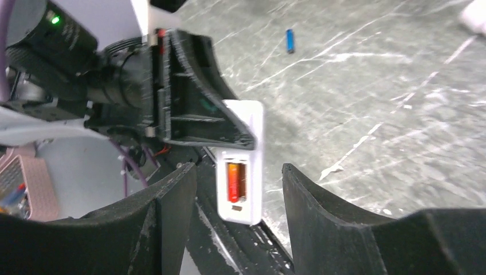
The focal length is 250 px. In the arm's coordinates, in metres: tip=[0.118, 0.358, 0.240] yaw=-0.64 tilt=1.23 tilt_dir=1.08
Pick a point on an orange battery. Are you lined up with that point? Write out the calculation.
Orange battery: pixel (233, 167)
Where the gripper would land if lowered vertically: (309, 198)
Error right in the picture ≈ -0.045 m
Error up in the picture ≈ 0.020 m
Picture right, in the arm's axes = (cos(yaw), sin(yaw)) = (cos(-0.64), sin(-0.64)) = (0.802, -0.597)
Picture up, in the arm's axes = (-sin(yaw), cos(yaw)) = (0.597, 0.802)
Move = error right × picture right + error up × picture up = -0.045 × (0.802, -0.597) + 0.020 × (0.597, 0.802) = (-0.024, 0.043) m
New position = tip + move = (0.118, 0.358) + (-0.024, 0.043) = (0.094, 0.401) m
Length of the move = √((-0.024)² + 0.043²) = 0.049 m
Lined up (within 0.02 m)? 0.049 ≥ 0.02, so no
